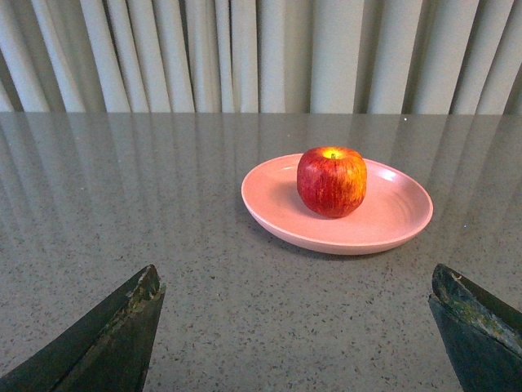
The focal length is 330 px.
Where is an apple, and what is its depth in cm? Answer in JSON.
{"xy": [330, 180], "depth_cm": 29.6}
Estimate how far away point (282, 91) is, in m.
0.701
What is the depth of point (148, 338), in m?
0.090
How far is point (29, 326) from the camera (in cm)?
22.1
